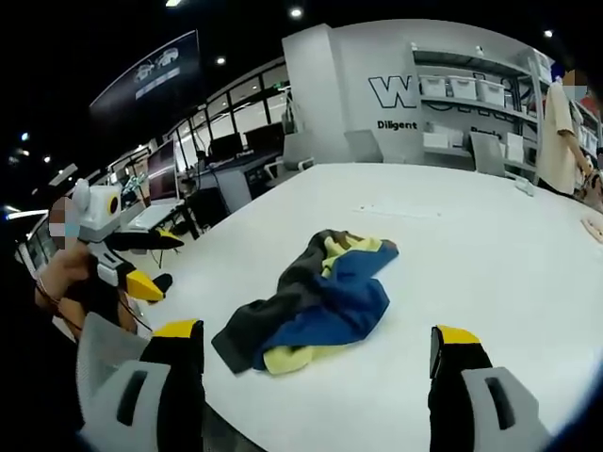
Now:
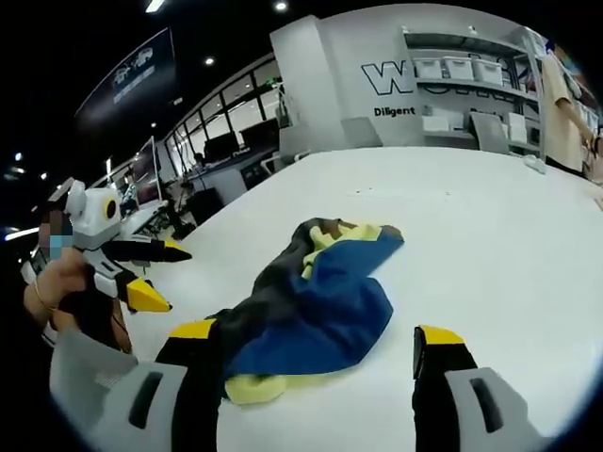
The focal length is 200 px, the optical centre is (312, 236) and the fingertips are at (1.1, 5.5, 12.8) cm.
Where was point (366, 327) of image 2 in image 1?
[371, 312]
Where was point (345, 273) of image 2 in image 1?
[355, 275]
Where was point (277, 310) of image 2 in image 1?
[305, 300]
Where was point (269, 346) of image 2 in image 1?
[301, 326]
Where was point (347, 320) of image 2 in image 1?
[358, 308]
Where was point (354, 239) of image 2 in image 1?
[361, 250]
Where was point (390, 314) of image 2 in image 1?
[387, 303]
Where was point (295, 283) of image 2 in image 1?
[319, 281]
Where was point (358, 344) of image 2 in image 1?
[365, 324]
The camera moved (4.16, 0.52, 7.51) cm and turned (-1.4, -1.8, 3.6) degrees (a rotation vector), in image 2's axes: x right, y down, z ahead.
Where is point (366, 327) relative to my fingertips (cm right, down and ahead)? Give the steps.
Same point in image 1: (371, 312)
Lens distortion: small
Without the rotation = (371, 312) rotated by (1.4, 1.8, -3.6) degrees = (382, 303)
Disparity in y = 303 - 327 = -24 px
Pixels from centre = 303 - 236 = 67 px
Depth = (focal length * move down - pixels from centre * move ahead) / disparity = (200 * 0.52 - 67 * 7.51) / (-24) = (104 - 503.17) / (-24) = -399.17 / (-24) = 16.6 cm
Right of the camera ≈ 4.9 cm
Down from the camera ≈ 8.4 cm
From the fingertips = (right, down, depth) - fingertips = (4.9, 8.4, 16.6) - (1.1, 5.5, 12.8) = (3.8, 2.9, 3.8) cm
Would the fingertips close on that exact spot? no
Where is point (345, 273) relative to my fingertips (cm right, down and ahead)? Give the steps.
Same point in image 1: (355, 275)
Lens distortion: small
Without the rotation = (355, 275) rotated by (1.4, 1.8, -3.6) degrees = (364, 267)
Disparity in x = 364 - 345 = 19 px
Pixels from centre = 364 - 312 = 52 px
Depth = (focal length * move right - pixels from centre * move ahead) / disparity = (200 * 4.16 - 52 * 7.51) / 19 = (832 - 390.52) / 19 = 441.48 / 19 = 23.2 cm
Right of the camera ≈ 3.9 cm
Down from the camera ≈ 4.5 cm
From the fingertips = (right, down, depth) - fingertips = (3.9, 4.5, 23.2) - (1.1, 5.5, 12.8) = (2.8, -1.0, 10.4) cm
Would the fingertips close on that exact spot? no
